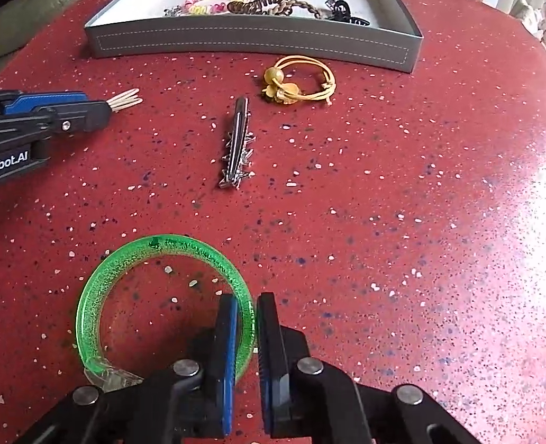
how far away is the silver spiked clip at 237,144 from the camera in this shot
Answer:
179 millimetres
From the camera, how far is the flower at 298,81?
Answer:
223 millimetres
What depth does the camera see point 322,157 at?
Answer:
185 millimetres
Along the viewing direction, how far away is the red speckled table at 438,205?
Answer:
172 millimetres
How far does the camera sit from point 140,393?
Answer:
60 millimetres
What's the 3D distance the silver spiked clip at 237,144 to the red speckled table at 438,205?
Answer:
121 millimetres
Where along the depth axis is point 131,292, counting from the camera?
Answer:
141 millimetres
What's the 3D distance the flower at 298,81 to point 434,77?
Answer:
126 millimetres
